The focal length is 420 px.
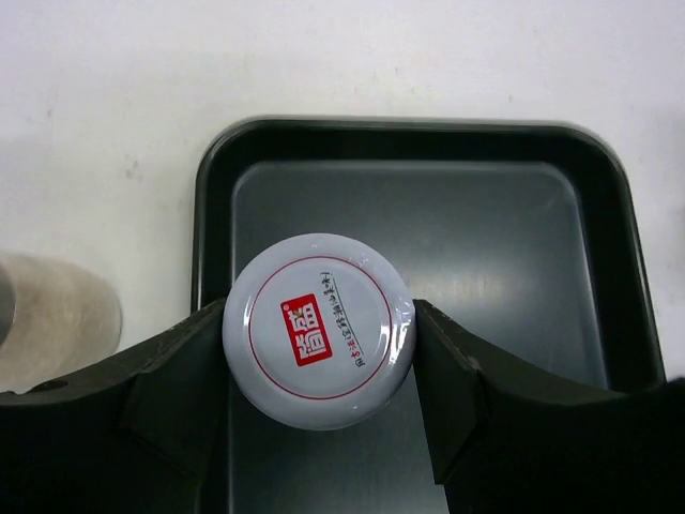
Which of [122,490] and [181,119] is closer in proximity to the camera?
[122,490]

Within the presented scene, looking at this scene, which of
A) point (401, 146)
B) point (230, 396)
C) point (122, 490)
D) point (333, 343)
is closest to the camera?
point (122, 490)

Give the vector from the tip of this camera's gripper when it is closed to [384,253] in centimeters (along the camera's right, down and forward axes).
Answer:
(3.3, -2.2, 8.8)

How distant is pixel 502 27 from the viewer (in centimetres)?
27.9

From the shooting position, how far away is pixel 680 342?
0.806 ft

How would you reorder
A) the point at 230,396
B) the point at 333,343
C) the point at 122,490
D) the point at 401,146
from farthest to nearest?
the point at 401,146, the point at 230,396, the point at 333,343, the point at 122,490

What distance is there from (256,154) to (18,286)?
12.9 cm

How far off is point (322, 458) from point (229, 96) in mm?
210

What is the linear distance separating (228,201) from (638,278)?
229 mm

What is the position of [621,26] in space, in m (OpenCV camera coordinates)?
(0.201, -0.166, 0.289)

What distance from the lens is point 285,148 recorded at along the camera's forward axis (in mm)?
234

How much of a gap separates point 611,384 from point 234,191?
23.9 centimetres

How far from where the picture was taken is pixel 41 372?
16.9 cm

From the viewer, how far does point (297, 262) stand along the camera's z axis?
0.418 ft

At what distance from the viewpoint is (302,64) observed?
257 millimetres

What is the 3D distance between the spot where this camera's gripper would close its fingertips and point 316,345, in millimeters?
29

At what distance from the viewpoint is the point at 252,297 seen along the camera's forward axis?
4.90 inches

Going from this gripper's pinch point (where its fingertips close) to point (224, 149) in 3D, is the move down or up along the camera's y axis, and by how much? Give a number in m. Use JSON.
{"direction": "up", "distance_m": 0.076}

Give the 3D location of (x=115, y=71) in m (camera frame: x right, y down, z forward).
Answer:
(-0.130, -0.113, 0.244)

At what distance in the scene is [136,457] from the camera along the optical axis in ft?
0.254

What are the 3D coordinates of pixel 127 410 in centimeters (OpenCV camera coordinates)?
(-3.7, 2.6, 7.4)

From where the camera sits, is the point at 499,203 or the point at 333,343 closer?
the point at 333,343

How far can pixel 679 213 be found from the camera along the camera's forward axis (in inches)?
10.37

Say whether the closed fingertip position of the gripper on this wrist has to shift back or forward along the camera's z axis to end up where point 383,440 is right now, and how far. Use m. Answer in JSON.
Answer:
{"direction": "forward", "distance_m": 0.067}

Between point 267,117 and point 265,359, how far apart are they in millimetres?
173

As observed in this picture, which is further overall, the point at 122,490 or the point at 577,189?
the point at 577,189

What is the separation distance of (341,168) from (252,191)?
0.054 metres
